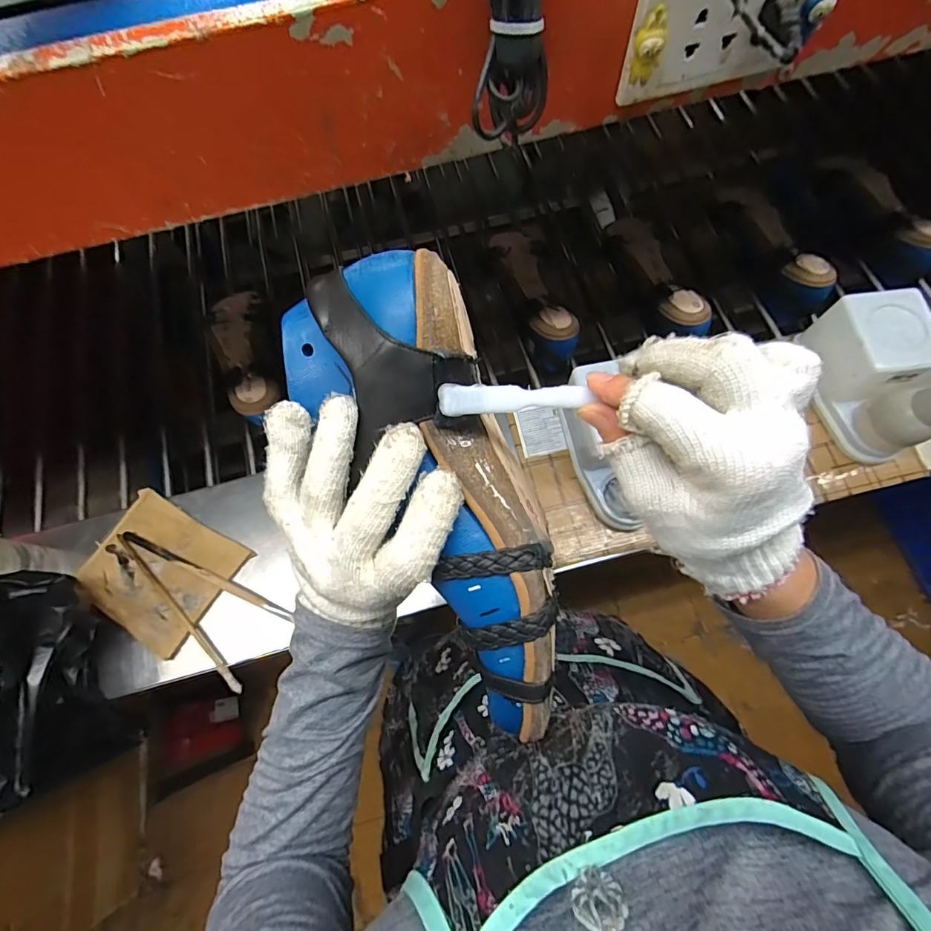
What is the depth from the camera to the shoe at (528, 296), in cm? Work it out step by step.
Edges: (507, 231), (566, 375)
Real size across the view ≈ 24.3 cm
Size in pixels = √((566 - 507)² + (375 - 231)²) = 156 px
Focal length ≈ 470 px
Depth = focal length × real size / size in pixels = 470 × 24.3 / 156 = 73.2 cm
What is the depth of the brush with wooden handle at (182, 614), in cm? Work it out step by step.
Edges: (120, 535), (241, 693)
Real size across the view ≈ 24.7 cm
Size in pixels = √((241 - 120)² + (693 - 535)²) = 199 px
Depth = focal length × real size / size in pixels = 470 × 24.7 / 199 = 58.3 cm
